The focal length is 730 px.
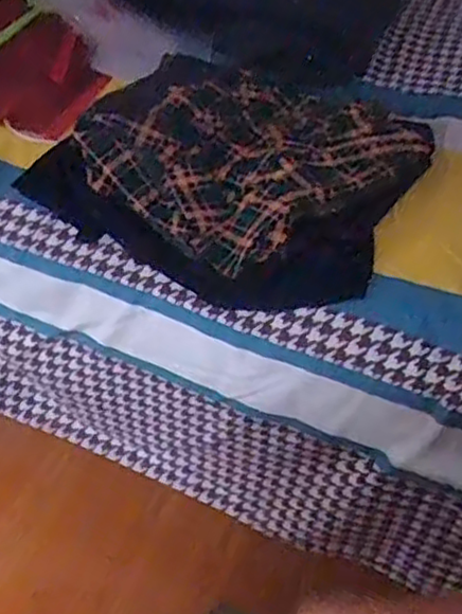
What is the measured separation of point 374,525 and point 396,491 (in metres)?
0.090

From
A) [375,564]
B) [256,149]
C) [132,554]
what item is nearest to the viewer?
[256,149]

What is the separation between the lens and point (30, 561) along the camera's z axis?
1.209 metres

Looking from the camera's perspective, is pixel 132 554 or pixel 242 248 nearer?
pixel 242 248

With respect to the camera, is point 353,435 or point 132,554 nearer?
point 353,435

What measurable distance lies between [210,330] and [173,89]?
0.303 metres

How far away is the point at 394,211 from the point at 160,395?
353 millimetres

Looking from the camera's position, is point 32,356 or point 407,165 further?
point 32,356

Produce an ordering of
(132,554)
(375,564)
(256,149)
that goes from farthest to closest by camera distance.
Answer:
1. (132,554)
2. (375,564)
3. (256,149)

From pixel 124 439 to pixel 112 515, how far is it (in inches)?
11.12

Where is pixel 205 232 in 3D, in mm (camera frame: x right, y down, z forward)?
(-28, -81, 784)

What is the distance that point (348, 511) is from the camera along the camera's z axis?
897mm

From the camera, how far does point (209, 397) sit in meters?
0.857

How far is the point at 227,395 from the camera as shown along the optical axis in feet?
2.741

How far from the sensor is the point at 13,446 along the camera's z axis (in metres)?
1.244

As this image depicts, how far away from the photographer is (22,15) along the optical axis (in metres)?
1.005

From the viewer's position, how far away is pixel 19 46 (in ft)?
3.272

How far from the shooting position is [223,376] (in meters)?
0.822

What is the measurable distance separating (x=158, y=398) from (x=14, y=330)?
201 mm

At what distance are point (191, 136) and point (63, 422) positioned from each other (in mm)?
457

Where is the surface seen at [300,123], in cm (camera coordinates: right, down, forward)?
(8.3, -22.0, 86.2)

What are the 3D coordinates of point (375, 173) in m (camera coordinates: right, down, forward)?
(0.161, -0.150, 0.813)

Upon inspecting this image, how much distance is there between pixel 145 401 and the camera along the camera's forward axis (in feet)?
3.006
